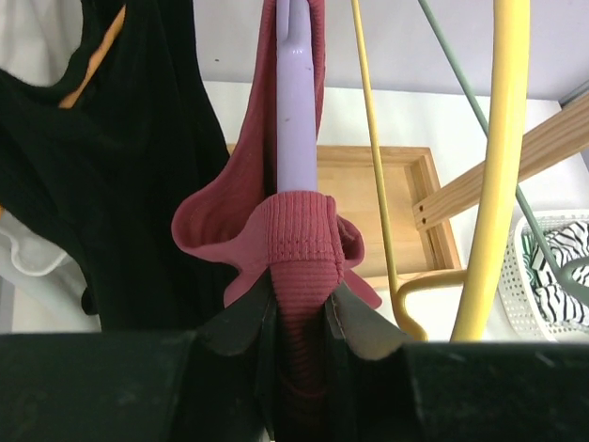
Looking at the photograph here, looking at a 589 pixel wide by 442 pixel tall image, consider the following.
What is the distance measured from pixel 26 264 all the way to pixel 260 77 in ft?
0.565

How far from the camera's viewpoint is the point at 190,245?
0.154 m

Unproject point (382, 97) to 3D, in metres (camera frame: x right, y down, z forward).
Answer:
(0.178, -0.250, 0.737)

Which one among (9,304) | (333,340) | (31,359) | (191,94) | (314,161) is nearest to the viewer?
(31,359)

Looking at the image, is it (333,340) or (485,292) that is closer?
(333,340)

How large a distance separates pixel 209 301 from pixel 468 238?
1.637 ft

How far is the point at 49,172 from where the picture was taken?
0.478 ft

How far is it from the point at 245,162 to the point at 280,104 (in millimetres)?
38

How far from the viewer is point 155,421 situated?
30mm

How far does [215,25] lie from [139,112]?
1.393 feet

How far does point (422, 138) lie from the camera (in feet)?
2.385

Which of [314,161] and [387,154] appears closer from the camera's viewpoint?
[314,161]

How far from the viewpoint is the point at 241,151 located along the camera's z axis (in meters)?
0.145

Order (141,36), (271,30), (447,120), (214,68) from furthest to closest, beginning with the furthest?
(447,120)
(214,68)
(141,36)
(271,30)

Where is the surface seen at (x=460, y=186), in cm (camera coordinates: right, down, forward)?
(24.7, -5.1, 54.1)

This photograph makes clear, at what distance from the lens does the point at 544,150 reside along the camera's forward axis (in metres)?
0.410

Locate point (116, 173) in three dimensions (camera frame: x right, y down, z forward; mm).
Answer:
(-95, -25, 197)

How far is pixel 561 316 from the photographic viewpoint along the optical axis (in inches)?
24.90

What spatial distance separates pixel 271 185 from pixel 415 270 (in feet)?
1.714

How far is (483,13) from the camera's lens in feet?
1.988

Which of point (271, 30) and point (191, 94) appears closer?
point (271, 30)

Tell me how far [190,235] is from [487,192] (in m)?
0.114

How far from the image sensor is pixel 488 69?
74.5 cm
